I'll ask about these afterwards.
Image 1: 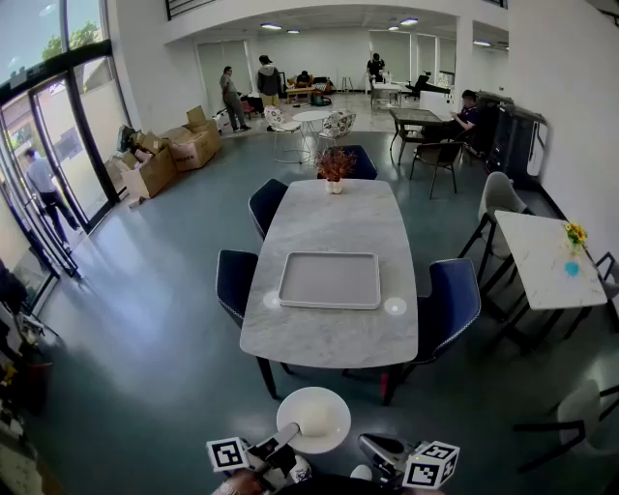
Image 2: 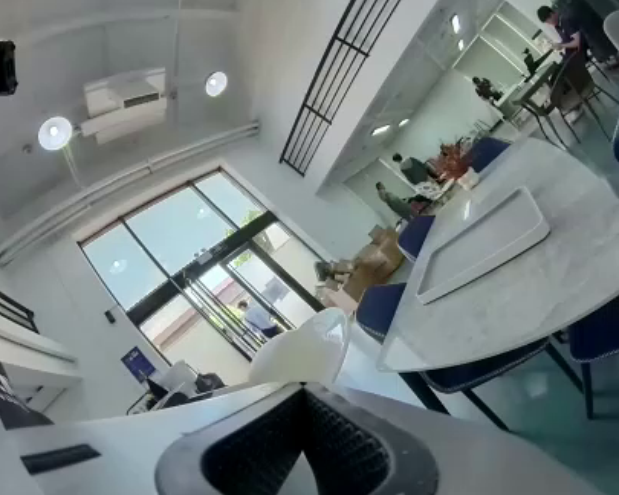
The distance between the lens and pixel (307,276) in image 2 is 15.1 ft.
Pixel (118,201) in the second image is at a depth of 11.5 ft.
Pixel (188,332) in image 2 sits 10.6 ft from the camera.
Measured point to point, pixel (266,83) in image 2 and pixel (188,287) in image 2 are 15.0 ft apart.
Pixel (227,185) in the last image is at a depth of 16.6 ft.
